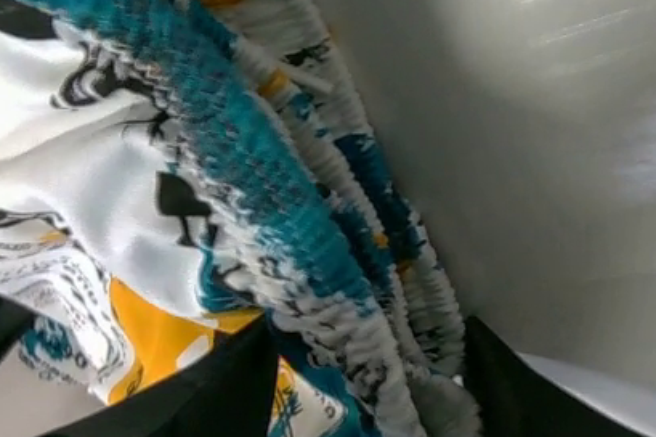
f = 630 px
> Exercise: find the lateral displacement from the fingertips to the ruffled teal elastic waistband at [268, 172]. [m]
0.014 m to the left.
